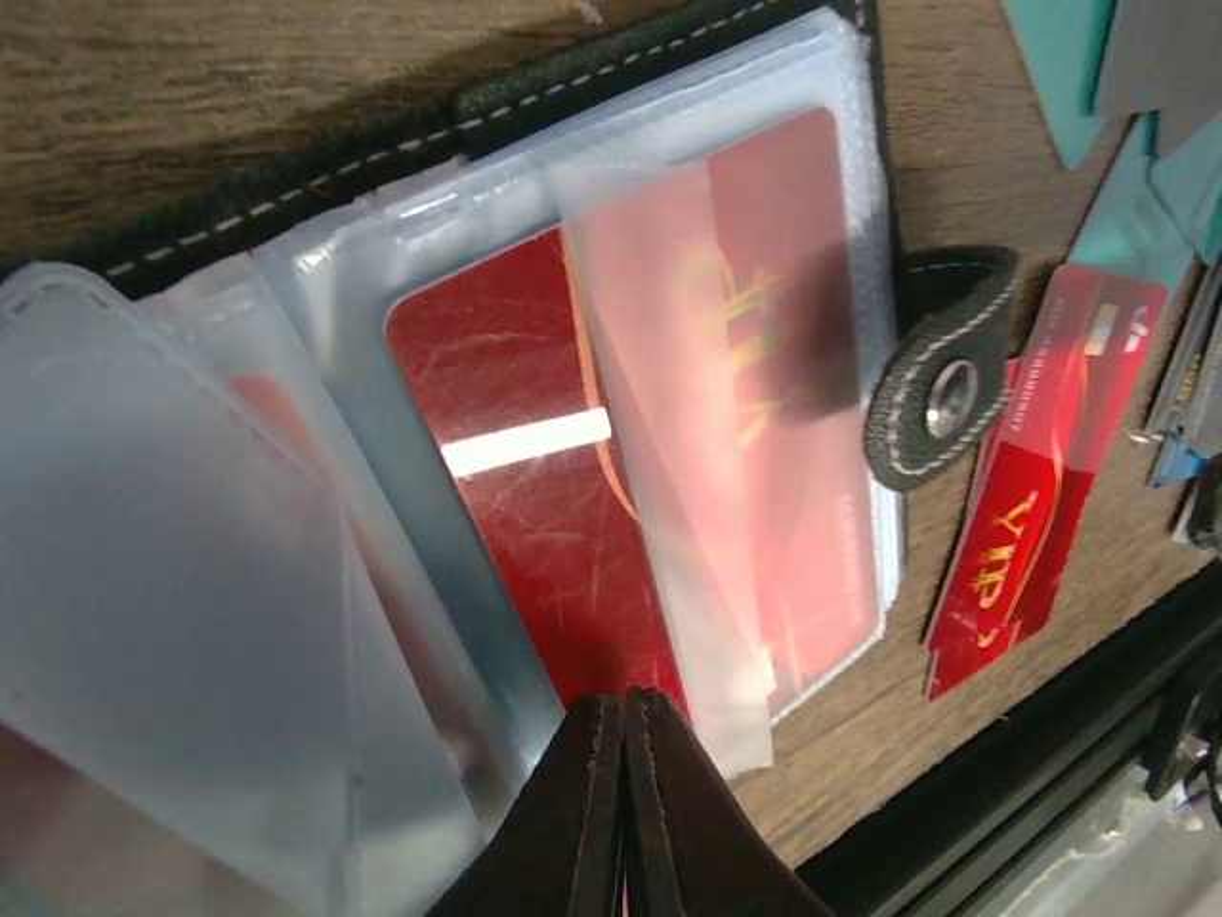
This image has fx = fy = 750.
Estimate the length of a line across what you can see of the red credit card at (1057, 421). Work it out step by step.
True size ≈ 9.9 cm
Opposite edges: (962, 680), (1111, 275)
Size in the image = sqrt((1111 - 962)^2 + (680 - 275)^2) = 432 px
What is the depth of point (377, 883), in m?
0.080
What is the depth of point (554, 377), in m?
0.074
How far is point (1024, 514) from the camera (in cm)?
16.9
